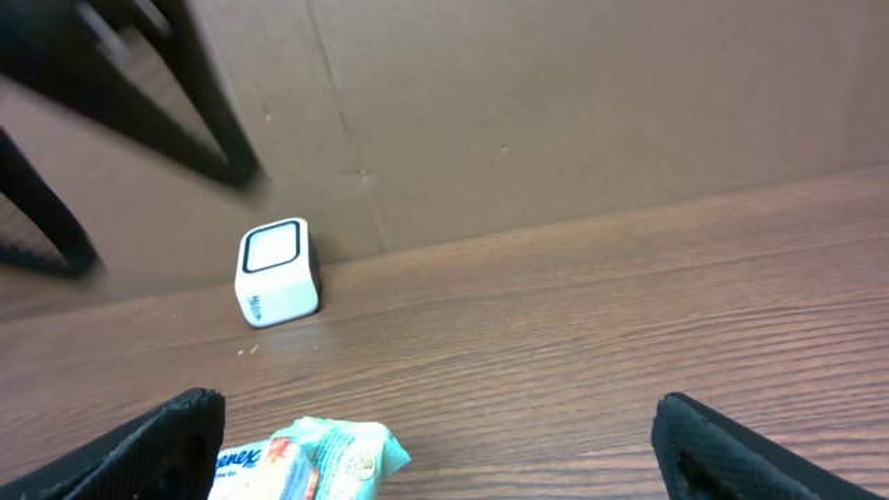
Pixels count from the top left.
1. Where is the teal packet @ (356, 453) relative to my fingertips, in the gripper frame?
3.5 cm left / 8.2 cm down / 6.1 cm forward
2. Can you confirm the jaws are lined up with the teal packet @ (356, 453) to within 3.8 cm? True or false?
False
